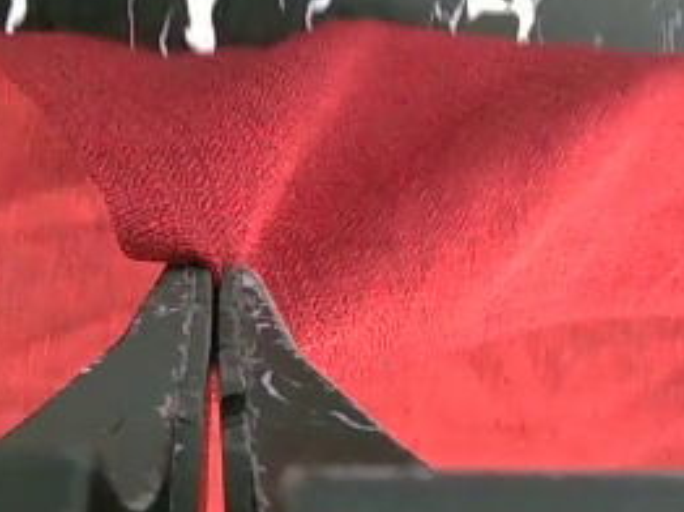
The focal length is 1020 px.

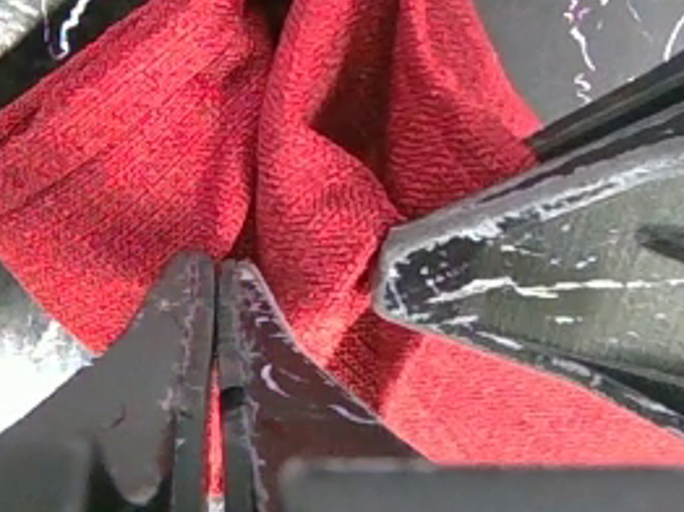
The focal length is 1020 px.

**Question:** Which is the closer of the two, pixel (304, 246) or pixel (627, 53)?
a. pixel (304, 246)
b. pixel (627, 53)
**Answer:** a. pixel (304, 246)

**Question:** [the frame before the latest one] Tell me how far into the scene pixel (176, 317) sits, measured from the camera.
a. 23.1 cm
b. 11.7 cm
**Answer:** b. 11.7 cm

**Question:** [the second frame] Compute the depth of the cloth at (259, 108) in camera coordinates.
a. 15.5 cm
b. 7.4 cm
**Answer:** a. 15.5 cm

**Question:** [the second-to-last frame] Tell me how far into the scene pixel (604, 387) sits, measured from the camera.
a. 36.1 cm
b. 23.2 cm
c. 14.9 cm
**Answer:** a. 36.1 cm

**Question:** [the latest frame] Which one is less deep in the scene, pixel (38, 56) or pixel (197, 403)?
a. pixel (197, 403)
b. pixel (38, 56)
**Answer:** a. pixel (197, 403)

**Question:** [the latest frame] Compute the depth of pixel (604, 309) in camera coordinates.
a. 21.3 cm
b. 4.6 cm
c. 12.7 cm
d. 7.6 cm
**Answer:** c. 12.7 cm

